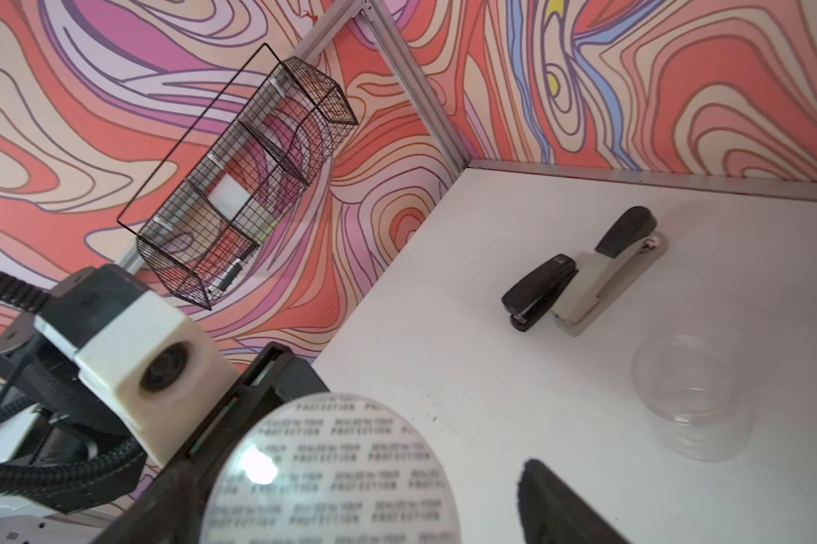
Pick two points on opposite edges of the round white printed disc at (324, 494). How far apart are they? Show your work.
Actual size ≈ 5.3 cm
Opposite edges: (211, 494), (452, 494)
Size in the image = 452 − 211 = 241 px
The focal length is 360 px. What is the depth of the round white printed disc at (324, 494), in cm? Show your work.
Depth = focal length × actual size ÷ size in the image = 360 × 5.3 ÷ 241 = 7.9 cm
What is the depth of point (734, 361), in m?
0.329
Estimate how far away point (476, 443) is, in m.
0.434
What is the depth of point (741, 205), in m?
0.400
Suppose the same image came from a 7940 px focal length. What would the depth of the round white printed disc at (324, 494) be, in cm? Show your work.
Depth = focal length × actual size ÷ size in the image = 7940 × 5.3 ÷ 241 = 174.6 cm
